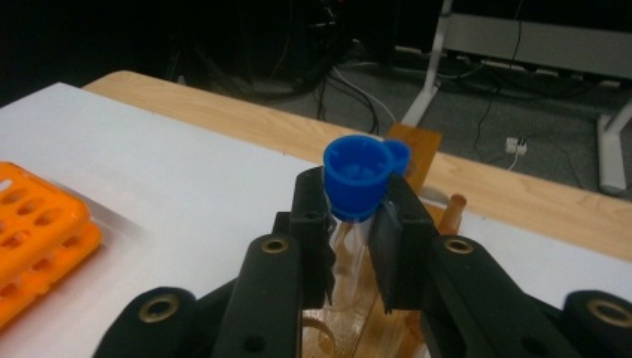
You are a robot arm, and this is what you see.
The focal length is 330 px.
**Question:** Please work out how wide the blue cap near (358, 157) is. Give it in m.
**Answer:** 0.014 m

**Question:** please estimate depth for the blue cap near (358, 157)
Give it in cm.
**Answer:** 8.0 cm

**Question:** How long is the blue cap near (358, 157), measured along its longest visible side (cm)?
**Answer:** 2.1 cm

